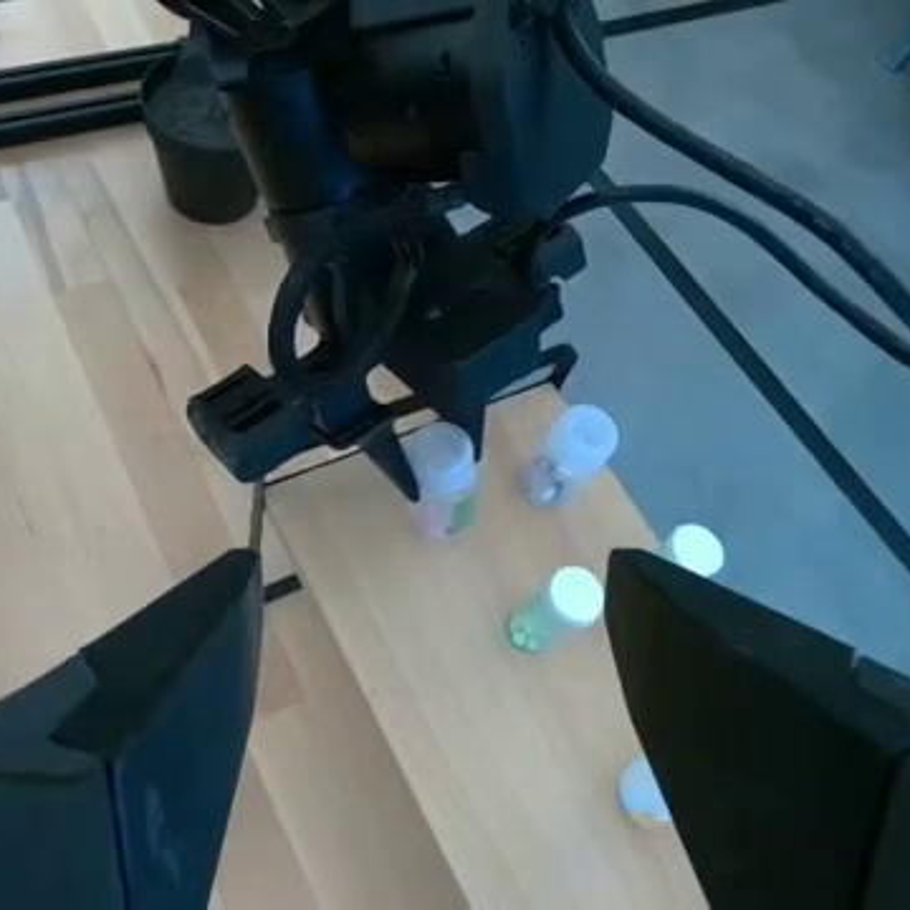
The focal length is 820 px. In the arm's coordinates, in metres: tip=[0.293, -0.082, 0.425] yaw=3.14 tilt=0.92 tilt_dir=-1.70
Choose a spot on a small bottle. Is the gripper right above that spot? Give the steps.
Small bottle: at (582, 443)
Spot straight below the gripper: (244, 866)
Offset right in the image ≈ 0.148 m
Offset up in the image ≈ 0.180 m
Image right, in the arm's axes = (cos(yaw), sin(yaw)) = (cos(3.14), sin(3.14)) = (-1.000, 0.002)
Image up, in the arm's axes = (-sin(yaw), cos(yaw)) = (-0.002, -1.000)
Move = offset right * image right + offset up * image up = 0.148 * (-1.000, 0.002) + 0.180 * (-0.002, -1.000) = (-0.148, -0.180) m
Goal = tip + move = (0.293, -0.082) + (-0.148, -0.180) = (0.145, -0.262) m
Distance to move = sqrt((-0.148)^2 + (-0.180)^2) = 0.233 m
Lined up (within 0.02 m)? 0.233 >= 0.02, so no
